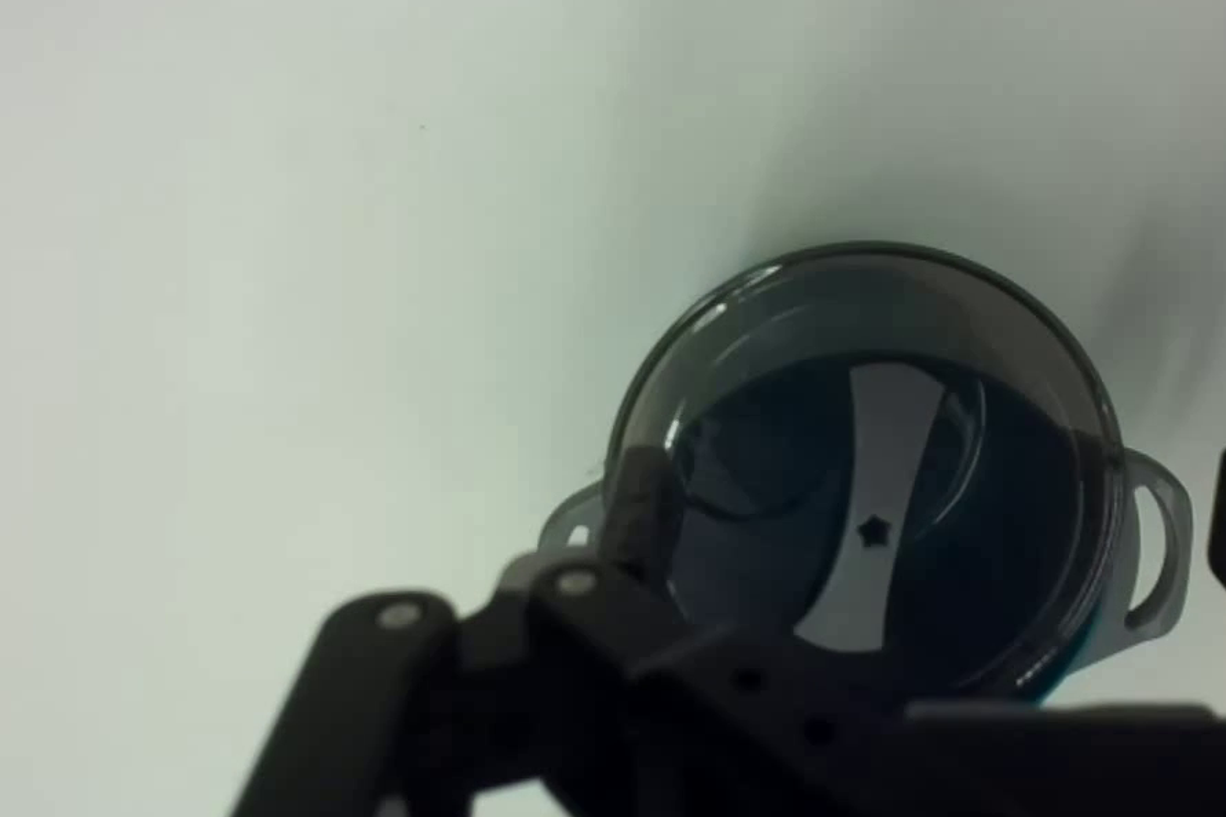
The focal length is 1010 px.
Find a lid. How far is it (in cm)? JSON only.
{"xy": [876, 459], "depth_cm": 20.5}
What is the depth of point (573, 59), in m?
0.266
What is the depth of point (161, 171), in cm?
27.5
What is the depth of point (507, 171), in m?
0.277
